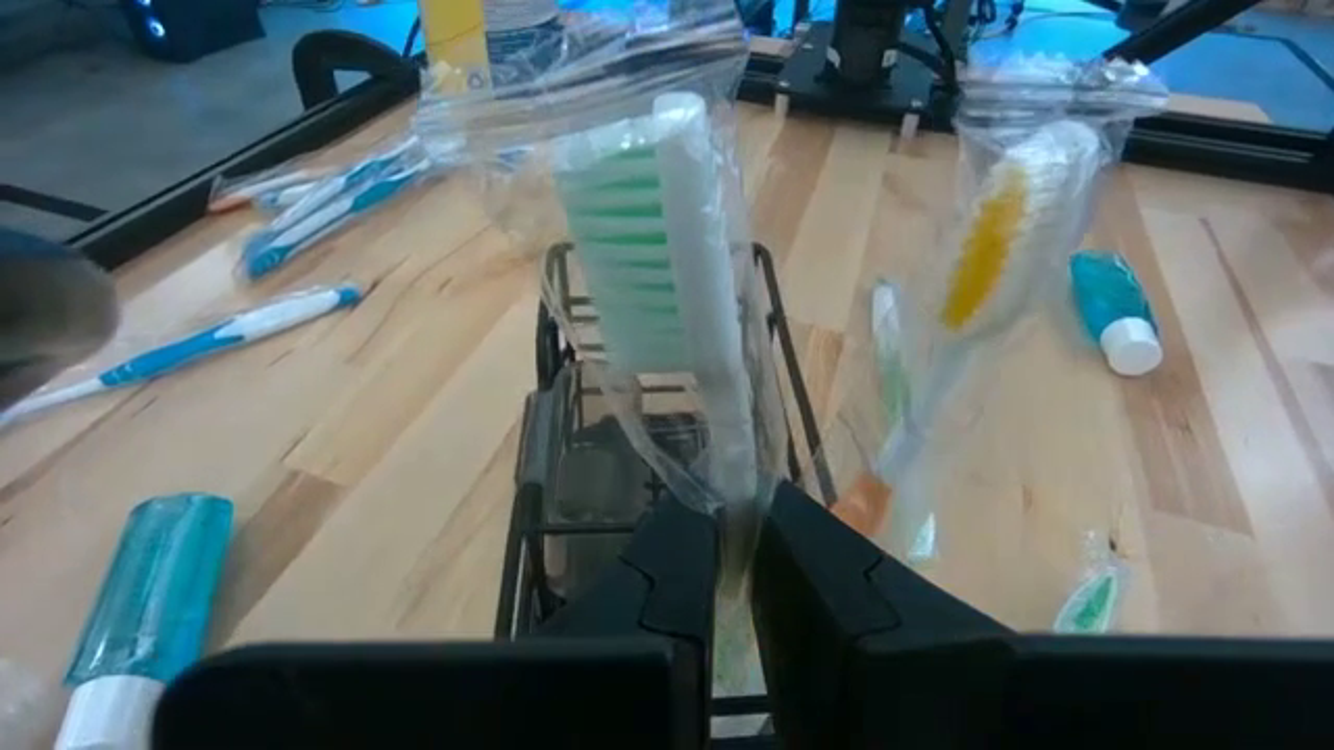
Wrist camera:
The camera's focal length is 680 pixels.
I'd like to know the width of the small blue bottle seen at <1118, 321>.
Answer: 3.4 cm.
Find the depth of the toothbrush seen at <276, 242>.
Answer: 38.5 cm.
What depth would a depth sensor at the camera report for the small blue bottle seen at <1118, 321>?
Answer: 34.1 cm.
